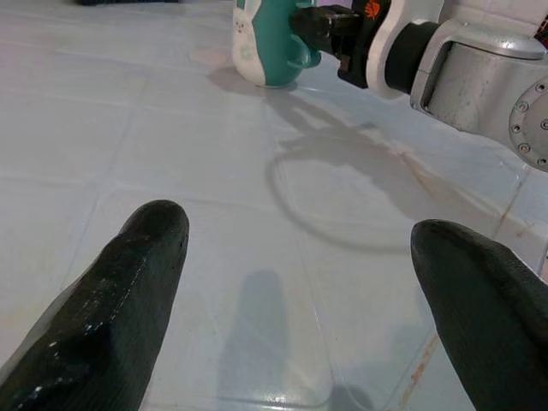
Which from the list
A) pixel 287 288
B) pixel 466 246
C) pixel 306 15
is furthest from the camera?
pixel 306 15

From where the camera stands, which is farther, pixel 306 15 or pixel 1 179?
pixel 306 15

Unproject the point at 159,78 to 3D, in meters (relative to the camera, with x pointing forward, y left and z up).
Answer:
(0.347, 0.116, 0.127)

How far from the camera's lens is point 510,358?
0.205 feet

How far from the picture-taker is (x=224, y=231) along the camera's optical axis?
0.632 feet

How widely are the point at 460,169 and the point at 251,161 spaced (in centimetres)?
18.0

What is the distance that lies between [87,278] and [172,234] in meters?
0.025

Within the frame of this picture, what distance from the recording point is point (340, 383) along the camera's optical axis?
0.451ft

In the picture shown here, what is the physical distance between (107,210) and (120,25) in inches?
15.44

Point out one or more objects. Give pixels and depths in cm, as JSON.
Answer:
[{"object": "mug", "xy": [265, 43], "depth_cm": 32.6}]

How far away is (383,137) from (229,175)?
0.524ft

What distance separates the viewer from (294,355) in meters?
0.143

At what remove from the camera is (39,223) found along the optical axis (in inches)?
6.94

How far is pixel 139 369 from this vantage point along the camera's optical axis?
0.227 feet

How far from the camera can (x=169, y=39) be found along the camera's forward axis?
17.70 inches

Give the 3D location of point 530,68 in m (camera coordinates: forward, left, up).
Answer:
(0.182, -0.136, 0.072)

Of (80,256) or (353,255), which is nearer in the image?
(80,256)

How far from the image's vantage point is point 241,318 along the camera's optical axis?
0.152 meters
